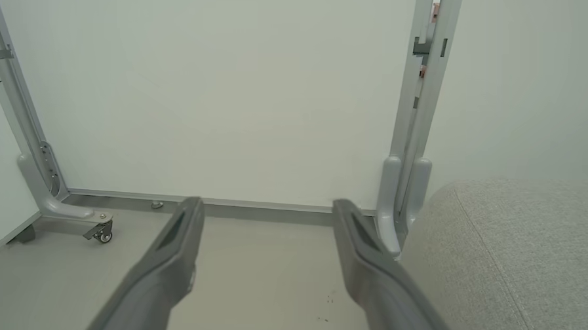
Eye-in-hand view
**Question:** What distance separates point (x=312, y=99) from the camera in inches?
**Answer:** Around 29.2 inches

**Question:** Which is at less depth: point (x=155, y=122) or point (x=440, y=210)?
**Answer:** Point (x=440, y=210)

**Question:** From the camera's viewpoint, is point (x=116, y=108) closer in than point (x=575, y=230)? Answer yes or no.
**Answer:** No

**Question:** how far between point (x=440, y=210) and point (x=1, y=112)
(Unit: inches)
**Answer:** Around 36.4 inches

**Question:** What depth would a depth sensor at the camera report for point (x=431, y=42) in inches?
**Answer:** Around 26.8 inches

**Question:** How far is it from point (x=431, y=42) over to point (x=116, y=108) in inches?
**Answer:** Around 29.0 inches

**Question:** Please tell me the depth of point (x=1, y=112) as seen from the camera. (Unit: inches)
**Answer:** Around 26.3 inches

